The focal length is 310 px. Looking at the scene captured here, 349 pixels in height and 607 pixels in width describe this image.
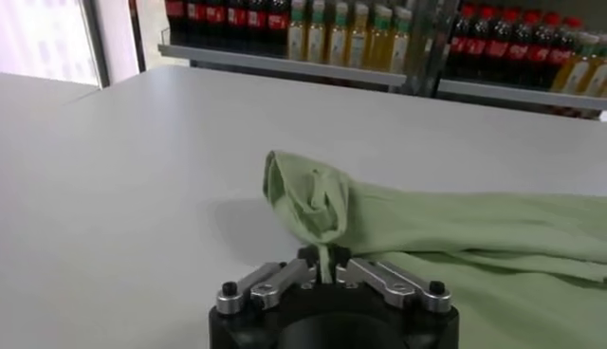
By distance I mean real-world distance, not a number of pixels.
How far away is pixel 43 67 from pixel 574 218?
8.068 feet

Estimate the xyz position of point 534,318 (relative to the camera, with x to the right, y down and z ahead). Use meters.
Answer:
(0.151, 0.093, 0.204)

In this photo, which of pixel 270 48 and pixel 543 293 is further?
pixel 270 48

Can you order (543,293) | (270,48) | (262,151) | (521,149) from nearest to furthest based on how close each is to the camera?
(543,293) < (262,151) < (521,149) < (270,48)

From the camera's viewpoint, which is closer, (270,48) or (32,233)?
(32,233)

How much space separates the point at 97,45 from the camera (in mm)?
1714

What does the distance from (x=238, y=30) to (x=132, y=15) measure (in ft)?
1.089

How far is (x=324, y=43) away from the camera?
1.089 metres

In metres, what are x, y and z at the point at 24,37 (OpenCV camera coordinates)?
(-1.582, -0.783, 1.733)

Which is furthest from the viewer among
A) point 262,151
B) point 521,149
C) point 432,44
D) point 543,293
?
point 432,44

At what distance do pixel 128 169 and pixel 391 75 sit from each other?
0.978 meters

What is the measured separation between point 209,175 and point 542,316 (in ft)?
0.972

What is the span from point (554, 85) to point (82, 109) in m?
1.409

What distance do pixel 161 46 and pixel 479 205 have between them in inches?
45.92

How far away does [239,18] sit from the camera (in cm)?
105.5

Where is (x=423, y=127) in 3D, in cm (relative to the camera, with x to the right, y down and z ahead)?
(18.7, -7.9, 49.6)

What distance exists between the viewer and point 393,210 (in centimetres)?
28.8

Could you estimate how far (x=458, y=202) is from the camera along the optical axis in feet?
1.013

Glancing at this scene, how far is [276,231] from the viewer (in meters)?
0.259

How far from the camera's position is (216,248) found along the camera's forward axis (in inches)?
9.33

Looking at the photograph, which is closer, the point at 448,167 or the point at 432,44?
the point at 448,167

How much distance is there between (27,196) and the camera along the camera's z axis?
0.262 m

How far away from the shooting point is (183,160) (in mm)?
339
